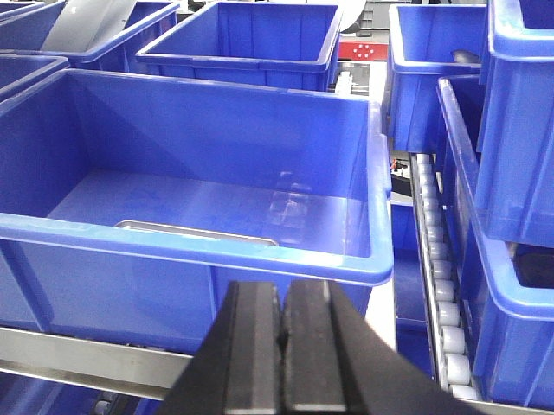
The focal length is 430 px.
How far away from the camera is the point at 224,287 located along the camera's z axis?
1.219 ft

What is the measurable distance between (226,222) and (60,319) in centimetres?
25.2

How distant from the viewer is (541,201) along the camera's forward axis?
333 millimetres

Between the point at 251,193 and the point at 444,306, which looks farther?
the point at 251,193

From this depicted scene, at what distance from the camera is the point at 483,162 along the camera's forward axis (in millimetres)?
349

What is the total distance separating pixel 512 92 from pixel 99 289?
1.247 ft

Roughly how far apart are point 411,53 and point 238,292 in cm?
106.9

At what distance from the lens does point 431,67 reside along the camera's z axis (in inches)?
27.30

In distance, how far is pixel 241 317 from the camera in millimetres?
98

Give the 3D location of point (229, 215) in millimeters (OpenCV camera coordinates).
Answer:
(-70, 33, 645)

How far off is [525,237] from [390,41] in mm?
562

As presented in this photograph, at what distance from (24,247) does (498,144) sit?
40.5 cm

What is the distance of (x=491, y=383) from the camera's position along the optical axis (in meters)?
0.395

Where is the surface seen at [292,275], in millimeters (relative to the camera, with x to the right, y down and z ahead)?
(12, 65, 341)

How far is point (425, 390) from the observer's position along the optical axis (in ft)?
0.231

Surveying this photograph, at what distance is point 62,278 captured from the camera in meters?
0.406

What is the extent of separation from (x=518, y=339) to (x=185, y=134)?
51.4 centimetres

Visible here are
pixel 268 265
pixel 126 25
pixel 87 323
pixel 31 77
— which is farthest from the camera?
pixel 126 25

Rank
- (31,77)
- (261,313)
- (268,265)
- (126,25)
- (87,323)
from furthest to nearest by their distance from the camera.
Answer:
(126,25)
(31,77)
(87,323)
(268,265)
(261,313)

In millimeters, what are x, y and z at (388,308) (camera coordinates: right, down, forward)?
(121, 125, 469)

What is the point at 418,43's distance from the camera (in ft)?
3.418

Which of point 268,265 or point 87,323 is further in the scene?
point 87,323

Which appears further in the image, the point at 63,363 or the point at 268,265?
the point at 63,363
